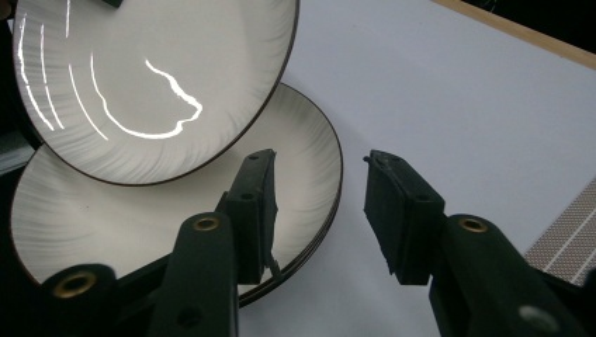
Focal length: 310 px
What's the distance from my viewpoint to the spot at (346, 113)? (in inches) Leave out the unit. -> 10.6
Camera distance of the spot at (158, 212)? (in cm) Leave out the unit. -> 19.0
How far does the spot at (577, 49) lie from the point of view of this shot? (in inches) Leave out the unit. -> 15.8
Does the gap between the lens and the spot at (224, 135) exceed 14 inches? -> No.
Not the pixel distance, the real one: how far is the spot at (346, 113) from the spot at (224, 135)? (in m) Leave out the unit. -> 0.136
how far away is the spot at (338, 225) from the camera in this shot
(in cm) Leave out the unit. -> 19.6
